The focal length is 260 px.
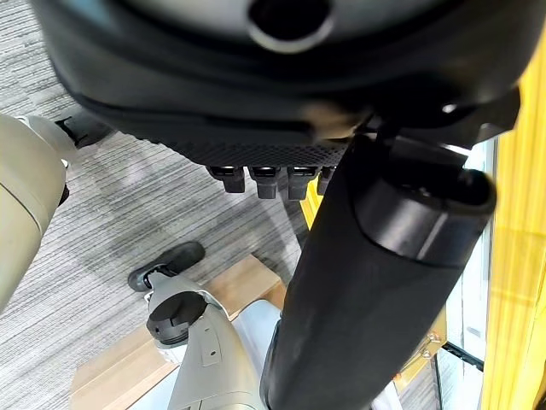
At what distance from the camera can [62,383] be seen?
1.930ft

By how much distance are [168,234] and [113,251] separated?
11.5 cm

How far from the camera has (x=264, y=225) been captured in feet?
2.31

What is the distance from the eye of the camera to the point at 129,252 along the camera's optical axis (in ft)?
1.90

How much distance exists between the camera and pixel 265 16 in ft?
0.13

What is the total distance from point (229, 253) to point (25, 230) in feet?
1.72

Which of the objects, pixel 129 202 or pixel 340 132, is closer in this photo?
pixel 340 132

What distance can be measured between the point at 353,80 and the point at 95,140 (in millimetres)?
599

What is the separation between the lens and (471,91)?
0.05 metres

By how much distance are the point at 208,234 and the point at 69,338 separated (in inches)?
14.72

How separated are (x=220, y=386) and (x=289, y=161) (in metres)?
0.24

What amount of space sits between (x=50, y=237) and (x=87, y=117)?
0.25 meters

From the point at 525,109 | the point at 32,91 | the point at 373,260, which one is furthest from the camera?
the point at 32,91

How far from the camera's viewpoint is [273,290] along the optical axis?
1.841 feet

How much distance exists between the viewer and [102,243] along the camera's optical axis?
1.824 ft

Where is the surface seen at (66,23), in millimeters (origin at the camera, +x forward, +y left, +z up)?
(41, 35, 31)

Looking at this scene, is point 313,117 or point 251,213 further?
point 251,213

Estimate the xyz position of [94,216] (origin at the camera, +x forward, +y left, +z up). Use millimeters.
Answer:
(537, 395, -3)

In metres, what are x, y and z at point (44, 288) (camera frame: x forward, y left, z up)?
(0.536, 0.500, -0.152)

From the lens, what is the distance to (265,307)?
1.716 ft

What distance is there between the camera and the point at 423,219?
4.9 centimetres

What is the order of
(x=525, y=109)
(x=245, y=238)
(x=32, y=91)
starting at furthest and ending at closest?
1. (x=245, y=238)
2. (x=32, y=91)
3. (x=525, y=109)

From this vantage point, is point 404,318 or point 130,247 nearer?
point 404,318
